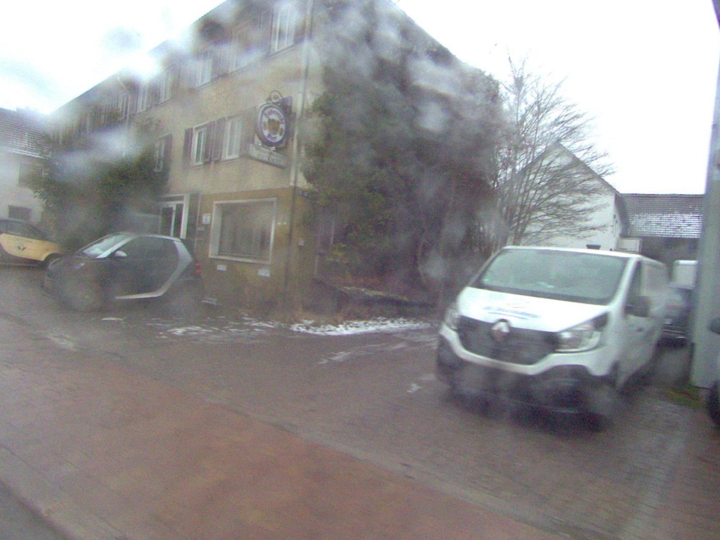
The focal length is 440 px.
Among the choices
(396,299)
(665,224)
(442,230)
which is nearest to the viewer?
(396,299)

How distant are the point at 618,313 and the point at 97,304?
333 inches

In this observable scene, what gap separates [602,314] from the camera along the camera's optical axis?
14.2ft

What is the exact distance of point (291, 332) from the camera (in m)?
8.67

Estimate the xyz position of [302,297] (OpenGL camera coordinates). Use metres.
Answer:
(-1.37, -0.64, -10.70)

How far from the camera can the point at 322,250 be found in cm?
1120

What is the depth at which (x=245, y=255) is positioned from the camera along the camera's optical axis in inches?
486

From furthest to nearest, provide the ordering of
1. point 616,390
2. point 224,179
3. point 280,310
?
1. point 224,179
2. point 280,310
3. point 616,390

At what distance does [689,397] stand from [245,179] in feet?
35.7

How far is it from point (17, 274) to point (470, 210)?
13661 mm

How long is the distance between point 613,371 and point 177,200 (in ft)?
43.6

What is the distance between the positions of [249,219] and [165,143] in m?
6.38

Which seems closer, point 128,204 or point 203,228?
point 203,228

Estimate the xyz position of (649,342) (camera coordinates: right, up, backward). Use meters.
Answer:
(4.05, -0.97, -5.94)

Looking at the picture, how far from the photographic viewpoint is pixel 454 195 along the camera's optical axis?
1205cm

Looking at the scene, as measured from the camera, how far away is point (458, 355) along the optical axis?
183 inches

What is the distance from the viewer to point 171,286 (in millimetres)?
9394

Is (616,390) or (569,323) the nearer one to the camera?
(569,323)

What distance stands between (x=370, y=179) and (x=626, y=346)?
25.9ft

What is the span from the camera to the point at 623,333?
4476 millimetres

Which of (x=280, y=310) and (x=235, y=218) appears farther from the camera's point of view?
(x=235, y=218)

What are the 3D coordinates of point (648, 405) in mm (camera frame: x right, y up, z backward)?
(3888, -1748, -5699)

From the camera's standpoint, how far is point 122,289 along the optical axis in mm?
8780
